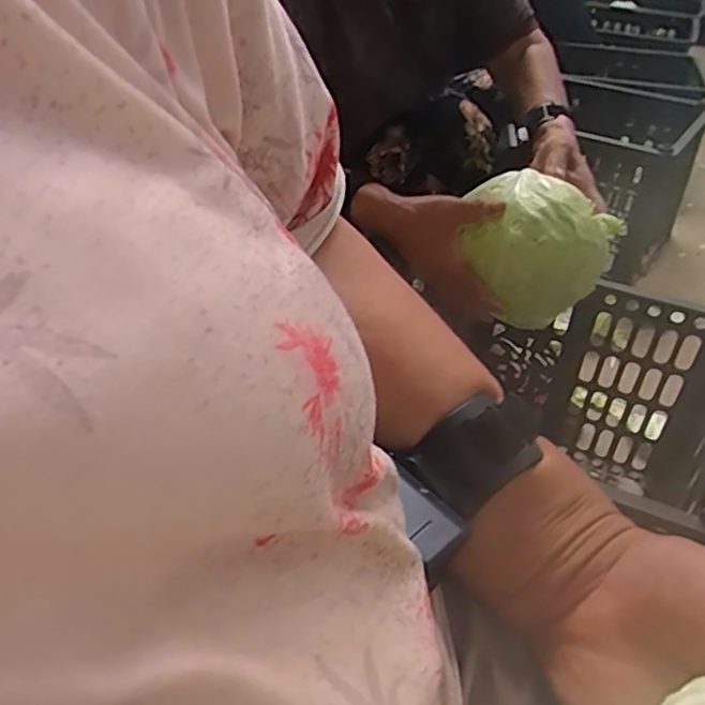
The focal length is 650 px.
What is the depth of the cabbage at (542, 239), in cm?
67.7
